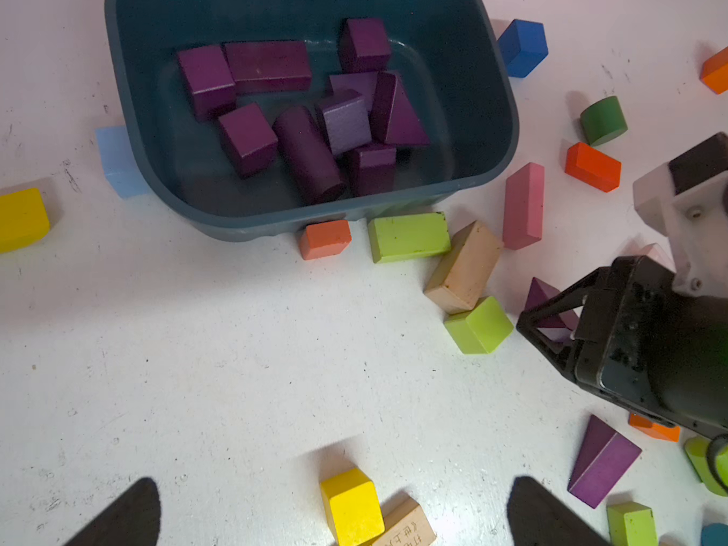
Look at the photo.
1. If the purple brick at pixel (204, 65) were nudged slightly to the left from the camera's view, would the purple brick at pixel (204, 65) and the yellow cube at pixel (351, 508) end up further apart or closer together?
further apart
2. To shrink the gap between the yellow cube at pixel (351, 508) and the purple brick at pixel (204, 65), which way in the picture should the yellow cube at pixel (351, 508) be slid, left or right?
left
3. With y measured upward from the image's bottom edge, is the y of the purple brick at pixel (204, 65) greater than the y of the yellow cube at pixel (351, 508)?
yes
